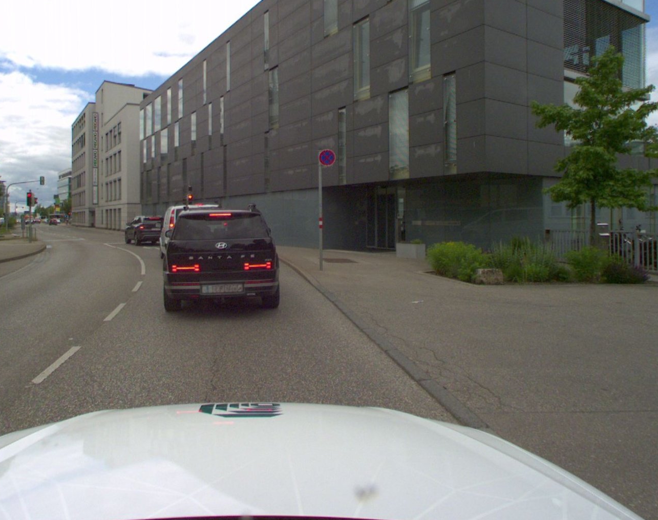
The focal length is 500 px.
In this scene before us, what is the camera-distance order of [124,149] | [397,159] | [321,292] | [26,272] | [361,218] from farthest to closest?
[124,149], [361,218], [397,159], [26,272], [321,292]

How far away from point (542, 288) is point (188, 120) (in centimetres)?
3051

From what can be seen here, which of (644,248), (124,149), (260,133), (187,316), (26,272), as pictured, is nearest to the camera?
(187,316)

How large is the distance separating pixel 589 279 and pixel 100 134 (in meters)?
68.5

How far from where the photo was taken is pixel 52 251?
22501 millimetres

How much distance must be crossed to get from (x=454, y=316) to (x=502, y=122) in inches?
398

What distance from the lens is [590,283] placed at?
1224cm

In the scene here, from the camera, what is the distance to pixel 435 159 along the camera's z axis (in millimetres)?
16939

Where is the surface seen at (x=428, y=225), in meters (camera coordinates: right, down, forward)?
(3.88, -1.45, 21.40)

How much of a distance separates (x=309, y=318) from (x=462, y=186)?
14171 mm

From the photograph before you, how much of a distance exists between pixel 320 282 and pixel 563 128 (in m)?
7.34

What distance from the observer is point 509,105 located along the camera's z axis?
16.1 m

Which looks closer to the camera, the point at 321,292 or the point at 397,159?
the point at 321,292

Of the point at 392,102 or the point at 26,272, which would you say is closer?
the point at 26,272

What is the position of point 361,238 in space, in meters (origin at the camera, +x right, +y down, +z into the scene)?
(1.34, -1.03, 23.81)

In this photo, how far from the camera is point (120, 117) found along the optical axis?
55.2 meters

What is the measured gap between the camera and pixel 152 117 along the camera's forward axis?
143 ft

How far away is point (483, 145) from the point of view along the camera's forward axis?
15.5 m

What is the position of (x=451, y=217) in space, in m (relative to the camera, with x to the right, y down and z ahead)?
(4.59, -1.68, 20.63)

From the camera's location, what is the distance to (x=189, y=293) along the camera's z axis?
285 inches

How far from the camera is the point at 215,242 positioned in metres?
7.11

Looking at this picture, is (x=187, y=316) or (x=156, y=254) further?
(x=156, y=254)

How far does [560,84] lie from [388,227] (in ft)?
27.8
